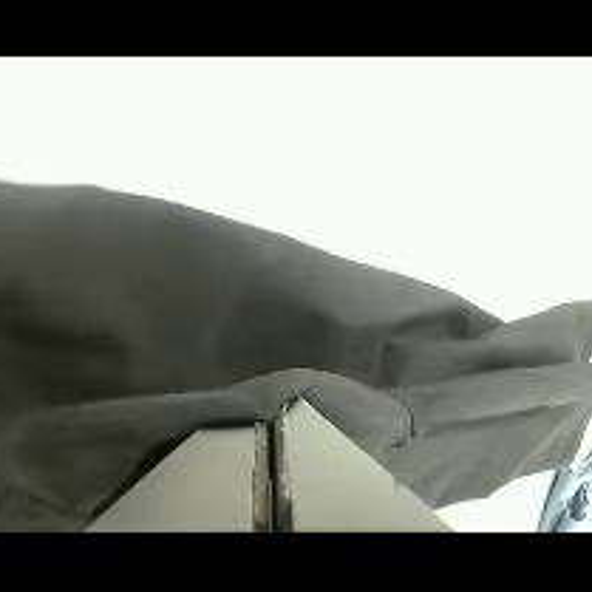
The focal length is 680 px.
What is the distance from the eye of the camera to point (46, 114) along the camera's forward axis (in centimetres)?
18.1

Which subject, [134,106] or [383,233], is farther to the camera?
[383,233]

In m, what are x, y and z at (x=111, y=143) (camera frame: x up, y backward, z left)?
(0.045, -0.198, 0.054)

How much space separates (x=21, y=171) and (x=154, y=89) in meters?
0.049

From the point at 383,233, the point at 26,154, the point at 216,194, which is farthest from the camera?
the point at 383,233

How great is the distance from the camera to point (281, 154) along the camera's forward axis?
0.253 m

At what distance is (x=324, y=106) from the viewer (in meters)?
0.263

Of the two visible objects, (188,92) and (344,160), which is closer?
(188,92)

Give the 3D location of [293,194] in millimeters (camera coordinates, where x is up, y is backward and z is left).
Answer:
(39, -263, 1)

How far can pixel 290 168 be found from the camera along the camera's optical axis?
0.847ft

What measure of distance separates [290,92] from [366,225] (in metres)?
0.078

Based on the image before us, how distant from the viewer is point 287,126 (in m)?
0.251

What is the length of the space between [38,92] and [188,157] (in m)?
0.054

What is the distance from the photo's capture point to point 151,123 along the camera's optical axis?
20.6 centimetres

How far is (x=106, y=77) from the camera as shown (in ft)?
0.627

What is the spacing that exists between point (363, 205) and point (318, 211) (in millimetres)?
30

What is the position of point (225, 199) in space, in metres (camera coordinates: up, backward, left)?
(0.034, -0.237, 0.025)

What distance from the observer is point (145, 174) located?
20.9 centimetres

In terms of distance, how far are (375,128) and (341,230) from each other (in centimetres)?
4.5

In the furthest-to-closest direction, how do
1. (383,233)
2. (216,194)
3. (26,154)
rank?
1. (383,233)
2. (216,194)
3. (26,154)

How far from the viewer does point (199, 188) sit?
227 millimetres
